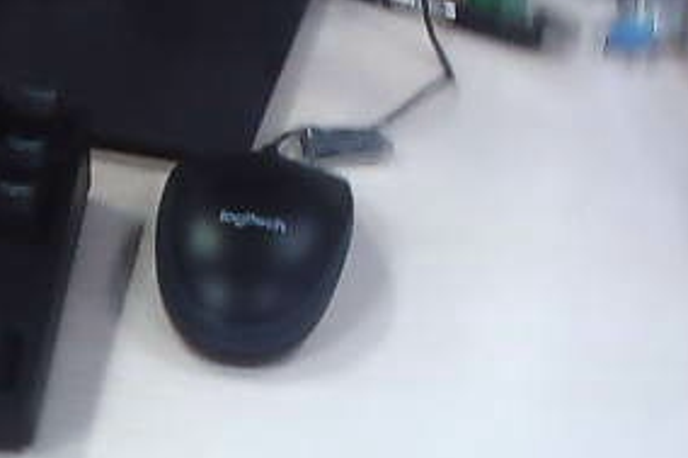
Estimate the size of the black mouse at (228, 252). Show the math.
Actual size ≈ 6.0 cm
Opposite edges: (153, 252), (347, 252)
Size in the image = 347 - 153 = 194 px
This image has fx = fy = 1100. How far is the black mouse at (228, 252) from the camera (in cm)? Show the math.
Depth = focal length × actual size / size in the image = 1100 × 6.0 / 194 = 34.0 cm
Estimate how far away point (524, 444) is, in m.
0.314
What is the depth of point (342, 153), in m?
0.435
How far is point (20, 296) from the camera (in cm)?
30.0
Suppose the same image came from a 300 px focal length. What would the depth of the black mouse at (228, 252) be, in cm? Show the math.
Depth = focal length × actual size / size in the image = 300 × 6.0 / 194 = 9.3 cm
